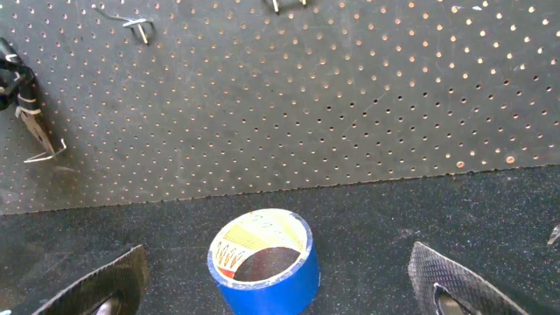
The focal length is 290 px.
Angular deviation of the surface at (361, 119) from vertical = 4°
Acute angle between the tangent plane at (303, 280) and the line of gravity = 2°
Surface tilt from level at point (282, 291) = 89°
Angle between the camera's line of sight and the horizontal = 29°
